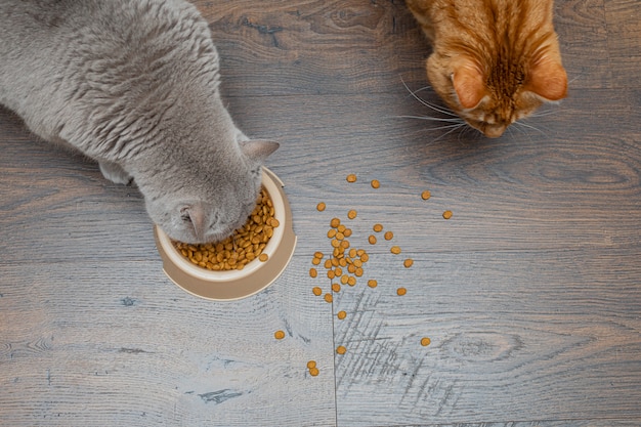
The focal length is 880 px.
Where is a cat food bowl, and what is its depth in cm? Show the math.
Pixel: (236, 276)
Edge pixels: (179, 286), (292, 227)
Size in the image = √((292 − 179)² + (286 − 227)²) = 127 px
True size ≈ 15.0 cm
Distance = focal length × true size / size in the image = 880 × 15.0 / 127 = 103.9 cm
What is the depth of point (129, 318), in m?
1.056
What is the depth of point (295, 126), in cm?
108.4
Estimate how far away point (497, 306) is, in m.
1.075
